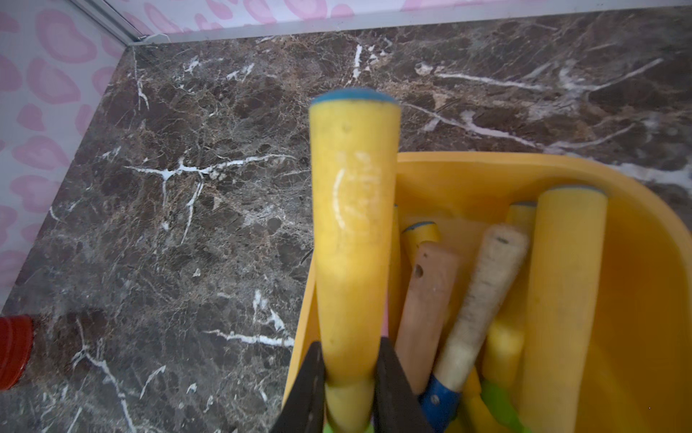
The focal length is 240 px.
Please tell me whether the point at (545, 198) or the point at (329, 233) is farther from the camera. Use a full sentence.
In this photo, of the point at (545, 198) and the point at (329, 233), the more distant one is the point at (545, 198).
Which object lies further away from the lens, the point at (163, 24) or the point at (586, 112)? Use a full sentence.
Between the point at (163, 24) and the point at (586, 112), the one lying at greater depth is the point at (163, 24).
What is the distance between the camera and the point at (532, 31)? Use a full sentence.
The estimated depth of the point at (532, 31) from the camera is 201 millimetres.
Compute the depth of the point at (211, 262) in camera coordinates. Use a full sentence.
The camera sees the point at (211, 262) at a depth of 259 millimetres.
